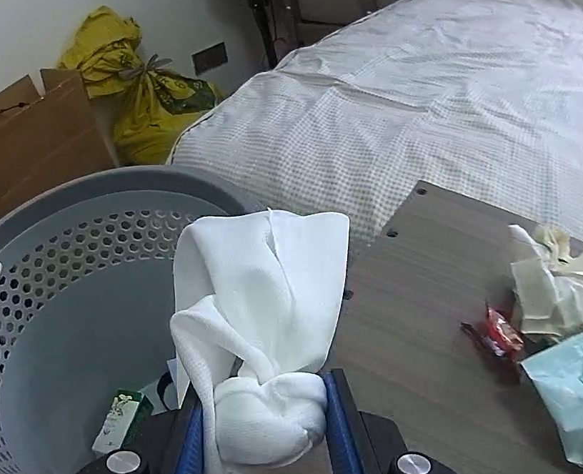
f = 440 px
Could you check if the spot at pixel x=523, y=467 is closer to the camera than 6 cm? Answer: No.
Range to the spot at pixel x=288, y=233? Answer: 14.0 cm.
Looking at this photo, what's the depth of the spot at pixel x=99, y=75? Answer: 112.9 cm.
Pick the farther one: the spot at pixel x=44, y=41 or the spot at pixel x=561, y=272. Answer: The spot at pixel x=44, y=41.
how far between the spot at pixel x=180, y=174 and the spot at pixel x=288, y=233 Answer: 19.8 cm.
Is the spot at pixel x=180, y=174 nearer to the point the photo was taken from than the spot at pixel x=578, y=178? Answer: Yes.
